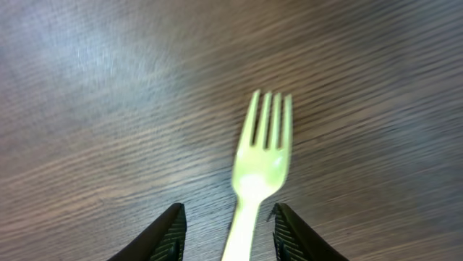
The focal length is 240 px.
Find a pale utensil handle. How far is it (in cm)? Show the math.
Pixel: (247, 224)
Endpoints: (231, 229), (252, 234)
Size in pixels = √((252 − 231)² + (234 − 229)²) = 22 px
Physical size ≈ 1.3 cm
Depth = focal length × physical size ÷ size in pixels = 240 × 1.3 ÷ 22 = 14.2 cm
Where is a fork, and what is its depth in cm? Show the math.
Pixel: (261, 166)
Endpoints: (232, 173), (284, 183)
Size in pixels = √((284 − 232)² + (183 − 173)²) = 53 px
Physical size ≈ 2.7 cm
Depth = focal length × physical size ÷ size in pixels = 240 × 2.7 ÷ 53 = 12.2 cm
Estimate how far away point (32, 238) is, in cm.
14.3
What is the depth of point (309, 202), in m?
0.131
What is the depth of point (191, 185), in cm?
12.7
